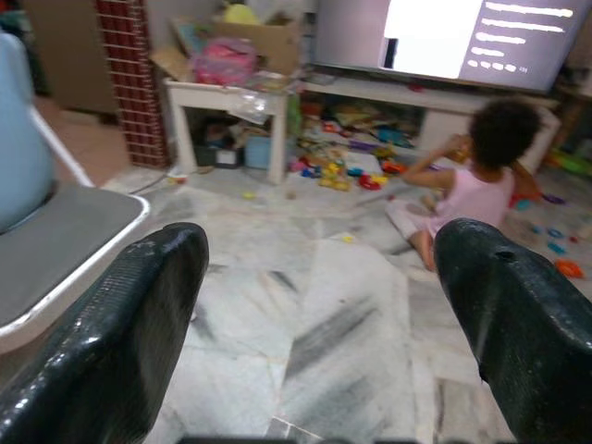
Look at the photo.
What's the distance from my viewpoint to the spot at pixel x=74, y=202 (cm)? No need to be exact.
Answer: Roughly 80cm from the viewpoint.
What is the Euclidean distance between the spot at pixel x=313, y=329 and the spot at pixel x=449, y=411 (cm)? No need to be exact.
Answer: Looks like 38cm.
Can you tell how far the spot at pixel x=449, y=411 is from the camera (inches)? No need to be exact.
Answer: It's about 35in away.
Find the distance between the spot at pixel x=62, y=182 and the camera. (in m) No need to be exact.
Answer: 0.85m from the camera.
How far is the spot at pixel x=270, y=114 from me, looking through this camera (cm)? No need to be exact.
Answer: The depth is 145cm.
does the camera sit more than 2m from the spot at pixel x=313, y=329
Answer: no
